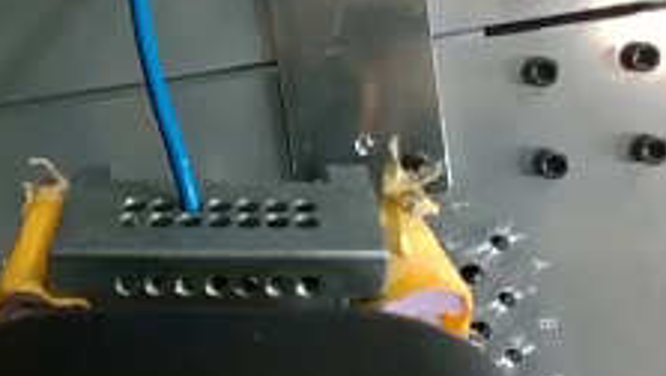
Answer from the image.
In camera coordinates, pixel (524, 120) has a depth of 30.2 cm.
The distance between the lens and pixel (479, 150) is 30.4 cm.
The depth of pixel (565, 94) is 30.0 cm.
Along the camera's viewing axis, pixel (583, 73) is 29.9 cm out.
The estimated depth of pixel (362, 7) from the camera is 29.2 cm.
